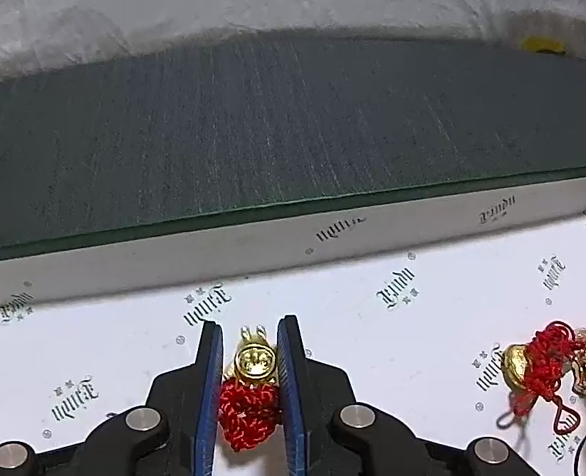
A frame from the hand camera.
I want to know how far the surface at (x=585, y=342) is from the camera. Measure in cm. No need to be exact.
15cm.
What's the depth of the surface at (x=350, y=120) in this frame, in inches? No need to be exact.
10in.
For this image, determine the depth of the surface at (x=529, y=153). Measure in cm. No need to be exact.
24cm.
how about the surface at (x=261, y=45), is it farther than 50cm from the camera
No.
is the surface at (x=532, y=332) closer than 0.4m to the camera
Yes.
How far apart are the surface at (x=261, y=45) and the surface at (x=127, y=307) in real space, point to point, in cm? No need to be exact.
24cm.
